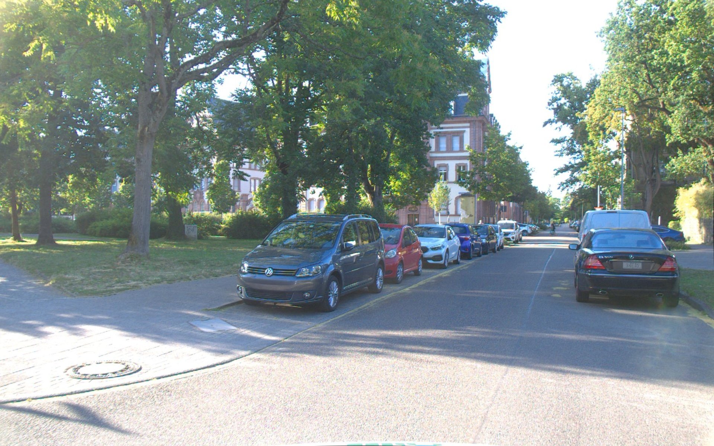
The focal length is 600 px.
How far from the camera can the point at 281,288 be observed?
10.1m

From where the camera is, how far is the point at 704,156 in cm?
5362

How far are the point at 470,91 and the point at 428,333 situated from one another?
38.2 metres

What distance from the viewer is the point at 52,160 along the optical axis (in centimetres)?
2503

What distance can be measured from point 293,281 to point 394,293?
3.99 meters

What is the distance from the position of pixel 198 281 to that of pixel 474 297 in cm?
631

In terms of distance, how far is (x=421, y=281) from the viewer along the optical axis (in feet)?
53.2

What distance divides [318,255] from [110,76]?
12778mm

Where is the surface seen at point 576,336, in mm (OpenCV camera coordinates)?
(2864, 1507, 8066)

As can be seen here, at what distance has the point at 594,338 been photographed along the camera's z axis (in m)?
8.10

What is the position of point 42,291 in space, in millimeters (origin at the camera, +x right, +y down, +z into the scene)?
(-6813, 1456, 12772)

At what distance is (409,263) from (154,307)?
772 cm

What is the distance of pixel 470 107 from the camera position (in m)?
45.8

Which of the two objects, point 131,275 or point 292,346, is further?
point 131,275

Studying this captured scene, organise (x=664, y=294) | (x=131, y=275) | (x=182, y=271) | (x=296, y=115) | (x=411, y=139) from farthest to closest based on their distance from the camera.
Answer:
(x=296, y=115), (x=411, y=139), (x=182, y=271), (x=131, y=275), (x=664, y=294)

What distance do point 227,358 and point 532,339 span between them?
393 cm

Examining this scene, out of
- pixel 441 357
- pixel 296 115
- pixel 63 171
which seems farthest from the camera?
pixel 296 115

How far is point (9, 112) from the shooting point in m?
14.6

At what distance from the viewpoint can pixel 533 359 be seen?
6.77 metres

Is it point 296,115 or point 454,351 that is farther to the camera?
point 296,115

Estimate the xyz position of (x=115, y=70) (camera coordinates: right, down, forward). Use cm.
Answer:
(-678, -390, 1643)

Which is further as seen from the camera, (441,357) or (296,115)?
(296,115)

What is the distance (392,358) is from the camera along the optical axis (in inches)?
274
